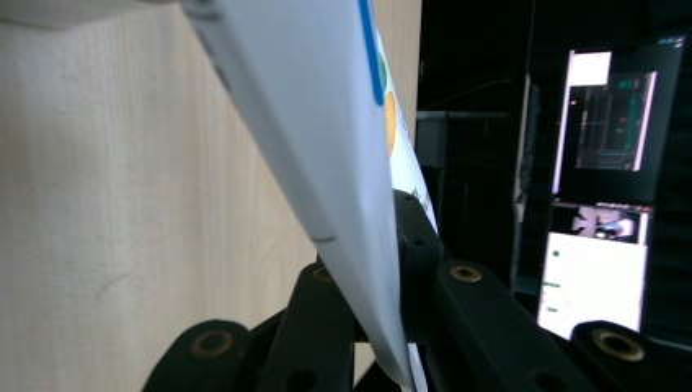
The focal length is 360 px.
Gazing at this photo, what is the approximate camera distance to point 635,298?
1.430 metres

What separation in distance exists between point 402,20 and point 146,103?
38.4 centimetres

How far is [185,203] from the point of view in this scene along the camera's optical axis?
205 millimetres

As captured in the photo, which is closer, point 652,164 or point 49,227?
point 49,227

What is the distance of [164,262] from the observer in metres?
0.198

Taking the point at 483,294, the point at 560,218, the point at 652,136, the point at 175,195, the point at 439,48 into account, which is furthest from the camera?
the point at 439,48

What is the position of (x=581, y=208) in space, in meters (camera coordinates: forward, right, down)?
(1.430, 0.959, 0.052)

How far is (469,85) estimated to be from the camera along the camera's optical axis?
1.571 m

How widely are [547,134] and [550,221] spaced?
36.8 centimetres

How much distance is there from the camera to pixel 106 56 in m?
0.162

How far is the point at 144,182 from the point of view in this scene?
0.602 feet

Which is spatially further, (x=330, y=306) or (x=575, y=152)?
(x=575, y=152)

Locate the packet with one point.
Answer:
(310, 123)

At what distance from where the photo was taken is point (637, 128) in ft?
4.154

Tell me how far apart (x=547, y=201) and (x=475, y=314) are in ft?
5.370

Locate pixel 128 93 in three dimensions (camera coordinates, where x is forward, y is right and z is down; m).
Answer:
(0.172, -0.106, -0.049)

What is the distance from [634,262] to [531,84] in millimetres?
835

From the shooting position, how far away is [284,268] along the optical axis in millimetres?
294
